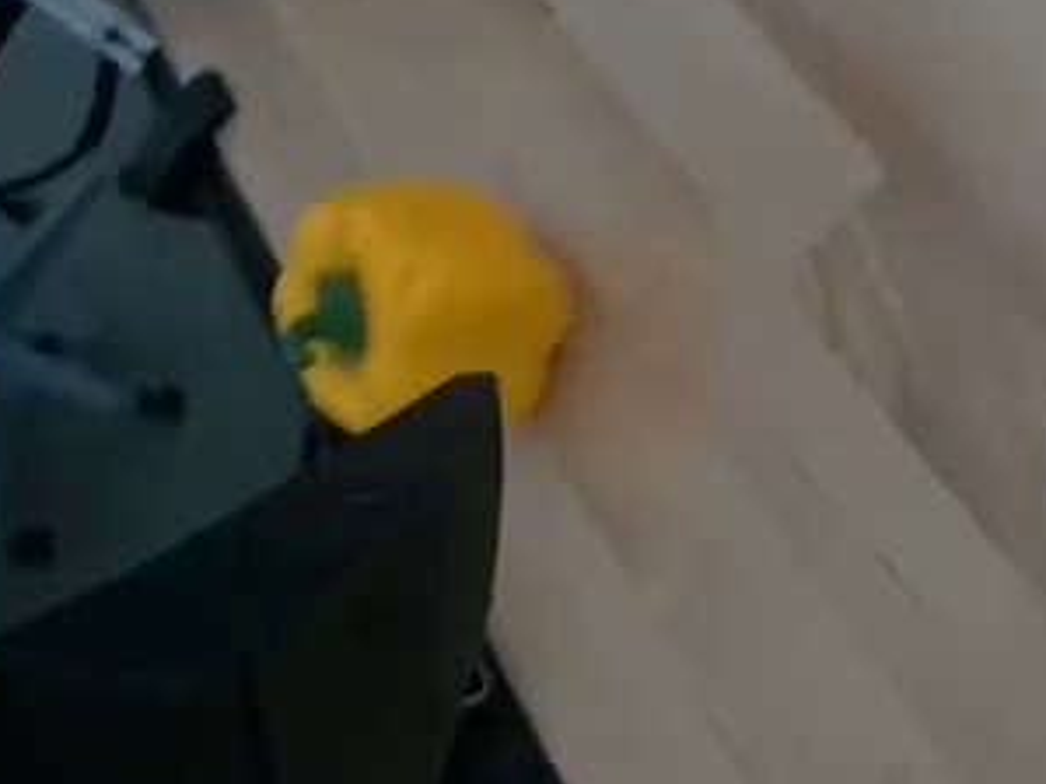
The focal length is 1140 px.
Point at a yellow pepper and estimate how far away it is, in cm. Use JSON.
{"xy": [418, 288], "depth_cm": 30.0}
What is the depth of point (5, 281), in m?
1.967
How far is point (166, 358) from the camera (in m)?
1.800
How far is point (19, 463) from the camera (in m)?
1.958
